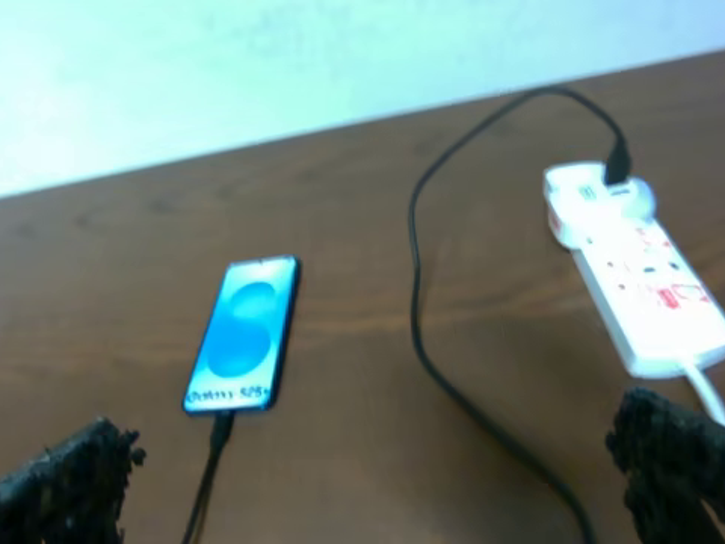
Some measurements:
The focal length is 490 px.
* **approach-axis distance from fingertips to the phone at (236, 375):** 24.1 centimetres
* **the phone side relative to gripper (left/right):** Left
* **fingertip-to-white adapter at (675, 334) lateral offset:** Right: 19.9 centimetres
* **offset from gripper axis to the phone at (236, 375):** Left: 9.0 centimetres, down: 16.2 centimetres
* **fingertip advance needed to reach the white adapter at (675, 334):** 18.5 centimetres
